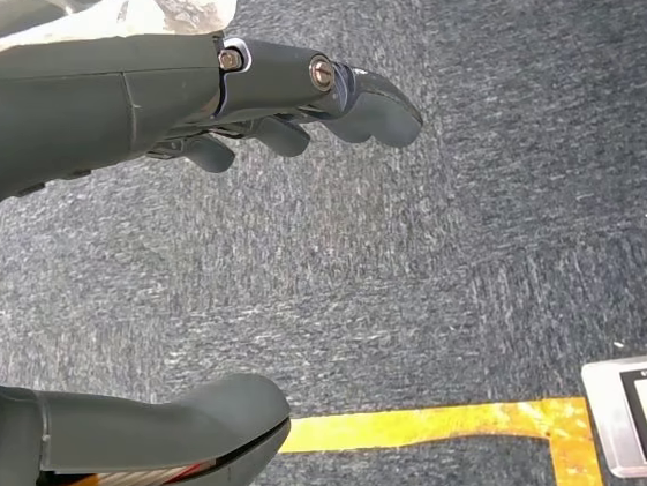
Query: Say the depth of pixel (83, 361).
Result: 33.1 inches
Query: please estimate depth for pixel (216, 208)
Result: 34.0 inches
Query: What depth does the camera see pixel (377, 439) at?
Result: 25.1 inches
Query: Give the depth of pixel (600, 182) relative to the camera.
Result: 25.9 inches
